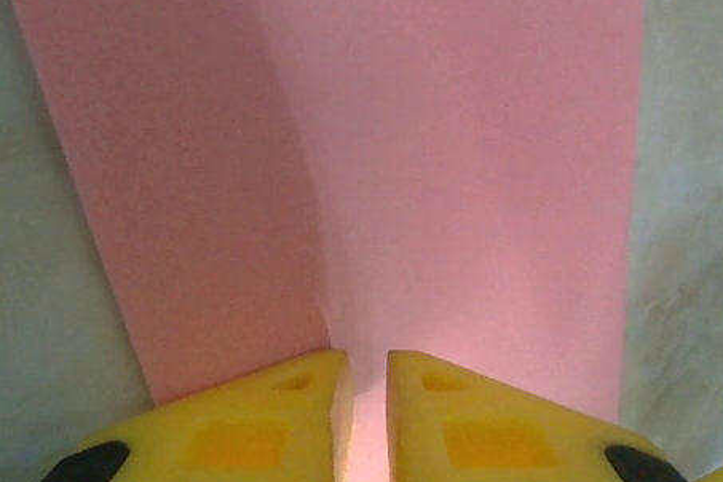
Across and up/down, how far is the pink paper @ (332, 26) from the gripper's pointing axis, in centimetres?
left 0.4 centimetres, then up 5.2 centimetres
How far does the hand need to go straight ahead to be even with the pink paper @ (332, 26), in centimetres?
0.6 centimetres
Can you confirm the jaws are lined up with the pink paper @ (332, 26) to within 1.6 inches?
no
